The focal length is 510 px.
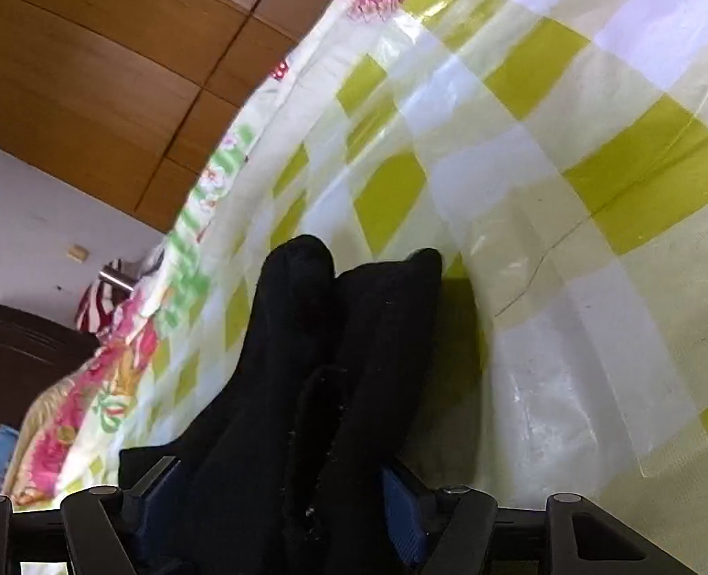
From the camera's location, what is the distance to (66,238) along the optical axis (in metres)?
2.170

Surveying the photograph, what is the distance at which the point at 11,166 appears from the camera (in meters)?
2.199

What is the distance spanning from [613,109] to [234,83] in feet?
7.294

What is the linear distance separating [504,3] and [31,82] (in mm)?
2520

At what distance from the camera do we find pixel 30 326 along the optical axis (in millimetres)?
1619

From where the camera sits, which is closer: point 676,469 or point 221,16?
point 676,469

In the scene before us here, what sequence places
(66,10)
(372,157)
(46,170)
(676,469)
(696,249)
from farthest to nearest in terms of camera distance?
(46,170), (66,10), (372,157), (696,249), (676,469)

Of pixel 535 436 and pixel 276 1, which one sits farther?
pixel 276 1

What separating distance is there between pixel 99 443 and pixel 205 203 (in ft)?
1.762

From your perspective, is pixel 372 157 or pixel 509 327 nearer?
pixel 509 327

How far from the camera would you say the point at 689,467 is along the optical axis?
8.4 cm

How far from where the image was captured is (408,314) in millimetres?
151

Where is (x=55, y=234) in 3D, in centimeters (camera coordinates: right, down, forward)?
(-140.5, -29.0, 213.9)

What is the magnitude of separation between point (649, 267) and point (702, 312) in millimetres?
23

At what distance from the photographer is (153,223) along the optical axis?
2564 millimetres

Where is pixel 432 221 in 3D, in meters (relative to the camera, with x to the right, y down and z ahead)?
(0.036, -0.030, 0.227)

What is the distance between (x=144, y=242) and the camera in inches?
98.01

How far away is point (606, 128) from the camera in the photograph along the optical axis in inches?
6.69

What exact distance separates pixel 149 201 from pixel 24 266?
0.768 meters

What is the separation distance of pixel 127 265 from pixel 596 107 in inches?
81.70

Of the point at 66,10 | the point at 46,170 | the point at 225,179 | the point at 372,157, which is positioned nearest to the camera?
the point at 372,157

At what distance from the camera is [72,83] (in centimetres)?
204.5

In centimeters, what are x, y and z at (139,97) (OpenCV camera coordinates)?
(-96.5, -91.8, 213.2)
